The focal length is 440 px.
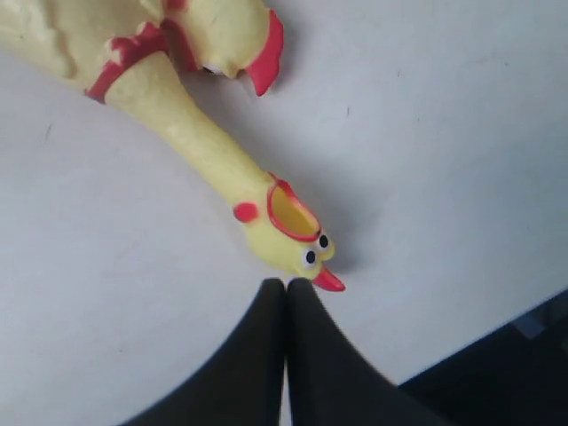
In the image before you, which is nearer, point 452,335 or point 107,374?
point 107,374

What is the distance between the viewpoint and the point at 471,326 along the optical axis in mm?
277

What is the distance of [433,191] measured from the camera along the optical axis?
0.914ft

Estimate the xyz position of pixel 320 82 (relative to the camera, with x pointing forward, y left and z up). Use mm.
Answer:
(276, -24, 69)

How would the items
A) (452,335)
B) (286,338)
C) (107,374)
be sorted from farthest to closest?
(452,335) > (107,374) > (286,338)

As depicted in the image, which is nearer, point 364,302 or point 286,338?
point 286,338

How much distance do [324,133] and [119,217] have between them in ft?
0.441

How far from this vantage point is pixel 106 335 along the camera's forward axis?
0.256m

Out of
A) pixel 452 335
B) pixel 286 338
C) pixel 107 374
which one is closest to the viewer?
pixel 286 338

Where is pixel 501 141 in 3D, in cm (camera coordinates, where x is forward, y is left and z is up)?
(28.4, -14.1, 3.3)

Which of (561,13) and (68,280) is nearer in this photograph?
(68,280)

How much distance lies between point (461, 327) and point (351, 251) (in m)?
0.084

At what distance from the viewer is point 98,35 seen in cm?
20.1

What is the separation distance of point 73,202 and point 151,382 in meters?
0.114

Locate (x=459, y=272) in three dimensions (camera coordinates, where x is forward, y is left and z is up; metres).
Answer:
(0.278, -0.111, -0.050)

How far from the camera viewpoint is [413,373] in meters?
0.273

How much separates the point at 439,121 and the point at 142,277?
0.208m

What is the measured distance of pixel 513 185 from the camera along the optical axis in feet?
0.931

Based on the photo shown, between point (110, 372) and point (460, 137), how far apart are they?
25.7cm

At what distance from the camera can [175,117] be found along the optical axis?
22.4cm

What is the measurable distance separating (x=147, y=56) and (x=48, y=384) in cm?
19.2

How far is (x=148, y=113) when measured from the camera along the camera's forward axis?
0.223 metres

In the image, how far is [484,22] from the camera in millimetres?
287
